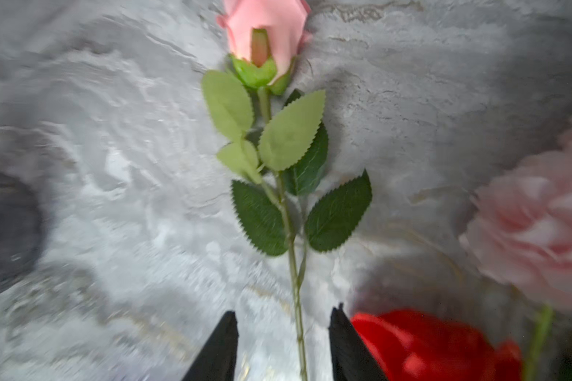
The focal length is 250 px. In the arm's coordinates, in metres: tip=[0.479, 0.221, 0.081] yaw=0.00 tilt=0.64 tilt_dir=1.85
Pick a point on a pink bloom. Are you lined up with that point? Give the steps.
Pink bloom: at (555, 237)
Going straight down, the gripper lands at: (307, 285)
Error right in the picture ≈ 0.103 m
Error up in the picture ≈ 0.033 m
Picture right, in the arm's axes = (cos(yaw), sin(yaw)) = (cos(0.00), sin(0.00)) = (1.000, 0.000)
Picture up, in the arm's axes = (-sin(yaw), cos(yaw)) = (0.000, 1.000)
Move = error right × picture right + error up × picture up = 0.103 × (1.000, 0.000) + 0.033 × (0.000, 1.000) = (0.103, 0.033) m
Target = tip + move = (0.479, 0.221) + (0.103, 0.033) = (0.582, 0.254) m
Distance to move = √(0.103² + 0.033²) = 0.108 m
Lined up (within 0.02 m)? 0.108 ≥ 0.02, so no
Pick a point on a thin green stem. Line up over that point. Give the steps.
Thin green stem: at (542, 327)
Going straight down, the gripper lands at: (307, 285)
Error right in the picture ≈ 0.127 m
Error up in the picture ≈ -0.013 m
Picture right, in the arm's axes = (cos(yaw), sin(yaw)) = (cos(0.00), sin(0.00)) = (1.000, 0.000)
Picture up, in the arm's axes = (-sin(yaw), cos(yaw)) = (0.000, 1.000)
Move = error right × picture right + error up × picture up = 0.127 × (1.000, 0.000) + (-0.013) × (0.000, 1.000) = (0.127, -0.013) m
Target = tip + move = (0.479, 0.221) + (0.127, -0.013) = (0.606, 0.208) m
Distance to move = √(0.127² + (-0.013)²) = 0.128 m
Lined up before the move (within 0.02 m)? 0.128 ≥ 0.02, so no
